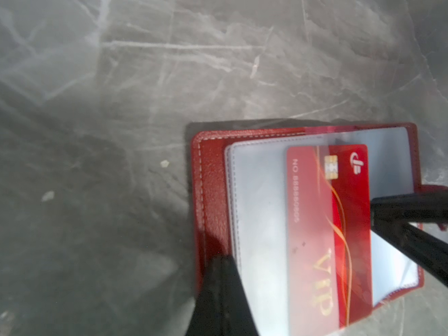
| sideways alignment to the red card at pixel (326, 226) | 5.1cm right |
| the red card at pixel (326, 226) z-depth | 11.2cm |
